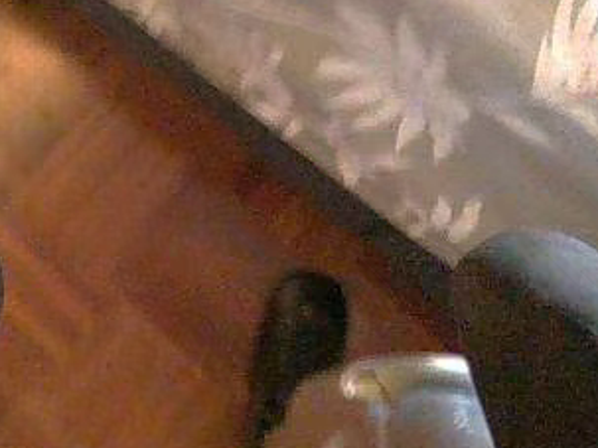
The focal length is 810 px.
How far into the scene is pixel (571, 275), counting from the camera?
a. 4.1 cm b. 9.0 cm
b
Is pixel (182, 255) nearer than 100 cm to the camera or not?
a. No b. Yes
b
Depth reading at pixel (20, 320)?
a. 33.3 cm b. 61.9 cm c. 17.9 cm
b
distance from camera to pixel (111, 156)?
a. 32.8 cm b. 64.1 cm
b
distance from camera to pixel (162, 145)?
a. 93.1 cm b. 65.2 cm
b
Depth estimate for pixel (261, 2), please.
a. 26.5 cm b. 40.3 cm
b
